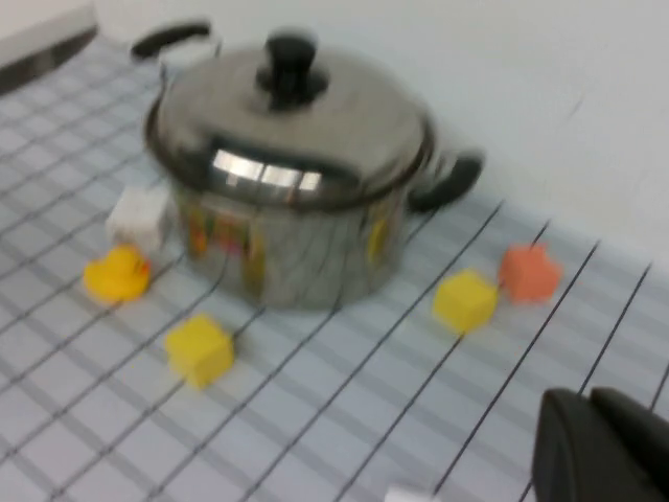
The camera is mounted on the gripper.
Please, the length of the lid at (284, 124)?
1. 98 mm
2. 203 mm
2. 203 mm

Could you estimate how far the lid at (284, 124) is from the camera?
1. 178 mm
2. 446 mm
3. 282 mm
2. 446 mm

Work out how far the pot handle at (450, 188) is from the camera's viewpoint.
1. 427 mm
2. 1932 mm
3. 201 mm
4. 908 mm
1. 427 mm

